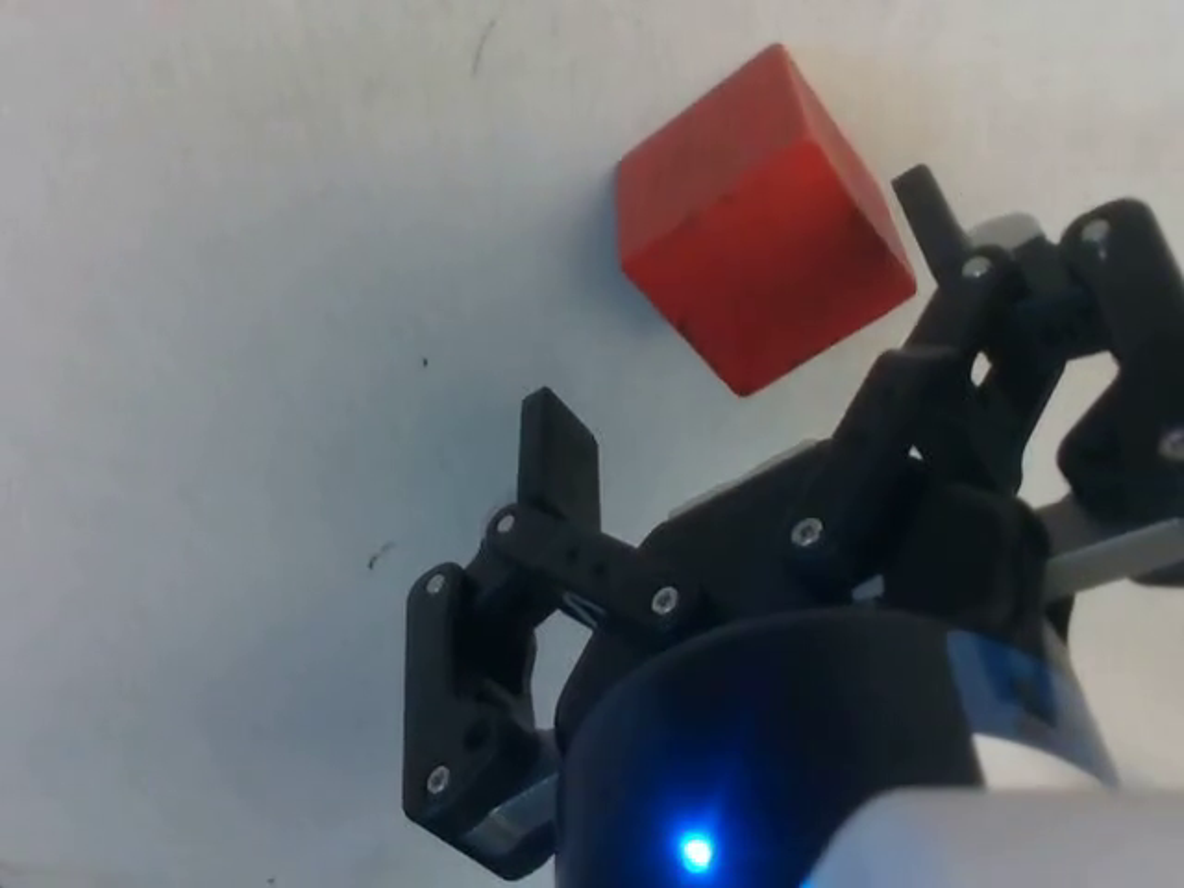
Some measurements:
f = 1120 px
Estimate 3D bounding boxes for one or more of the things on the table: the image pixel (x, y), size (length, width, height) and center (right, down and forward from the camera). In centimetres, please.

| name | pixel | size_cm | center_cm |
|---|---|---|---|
| red cube | [750, 221] | [5.0, 4.8, 5.4] | [3.9, -5.3, 26.1] |

